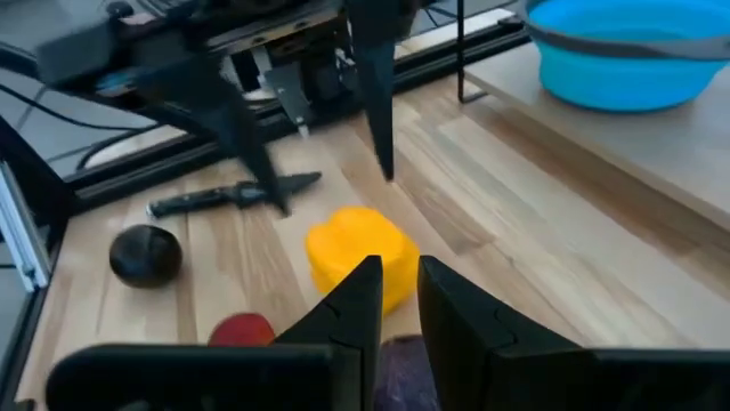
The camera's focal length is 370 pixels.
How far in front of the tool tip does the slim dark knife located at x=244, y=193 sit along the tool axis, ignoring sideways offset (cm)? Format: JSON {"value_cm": 28.4}
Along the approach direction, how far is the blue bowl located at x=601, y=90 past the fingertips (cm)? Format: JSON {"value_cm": 22.4}
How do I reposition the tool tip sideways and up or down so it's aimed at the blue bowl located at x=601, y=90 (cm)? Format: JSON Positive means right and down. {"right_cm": 18.5, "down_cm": -3.9}
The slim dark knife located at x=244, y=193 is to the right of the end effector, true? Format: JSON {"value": false}
